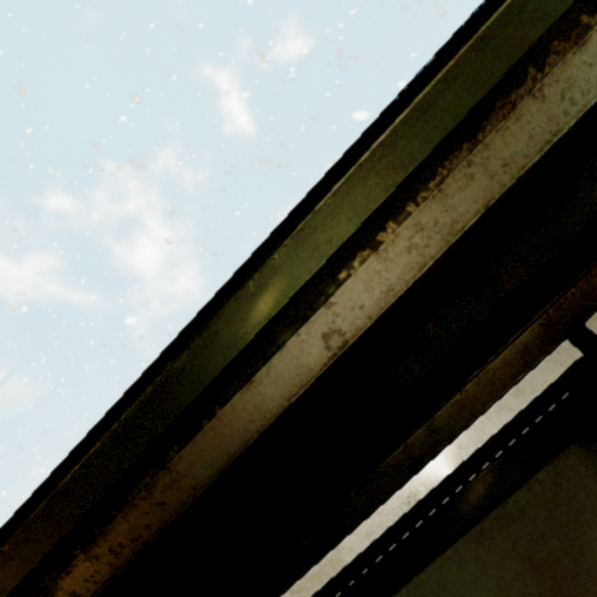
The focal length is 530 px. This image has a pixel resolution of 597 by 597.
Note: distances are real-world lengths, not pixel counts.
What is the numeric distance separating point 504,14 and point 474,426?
71 cm

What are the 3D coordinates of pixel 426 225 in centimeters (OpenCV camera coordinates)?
(23, -12, 95)

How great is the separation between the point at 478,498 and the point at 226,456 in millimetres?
518

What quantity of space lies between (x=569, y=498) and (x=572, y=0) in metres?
0.85

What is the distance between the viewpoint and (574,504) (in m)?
0.91

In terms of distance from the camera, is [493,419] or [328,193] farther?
[493,419]

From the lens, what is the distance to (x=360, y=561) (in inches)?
42.3

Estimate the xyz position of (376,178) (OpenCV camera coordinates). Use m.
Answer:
(0.14, -0.19, 0.94)

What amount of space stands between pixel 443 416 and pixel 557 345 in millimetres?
260

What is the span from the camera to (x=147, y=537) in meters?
1.07

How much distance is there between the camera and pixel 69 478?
1.05m

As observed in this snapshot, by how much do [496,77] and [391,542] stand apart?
903 millimetres

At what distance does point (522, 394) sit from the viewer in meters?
1.00

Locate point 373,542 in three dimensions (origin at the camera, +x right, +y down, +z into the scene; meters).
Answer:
(0.16, 0.53, 1.07)

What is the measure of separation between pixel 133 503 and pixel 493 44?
105cm

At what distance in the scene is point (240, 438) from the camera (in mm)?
1028

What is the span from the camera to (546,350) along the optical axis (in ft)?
3.22

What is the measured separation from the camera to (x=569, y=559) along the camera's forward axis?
0.88 m

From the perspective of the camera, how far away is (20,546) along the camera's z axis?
1080 mm

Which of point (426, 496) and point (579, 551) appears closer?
point (579, 551)

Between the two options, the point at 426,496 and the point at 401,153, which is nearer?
the point at 401,153
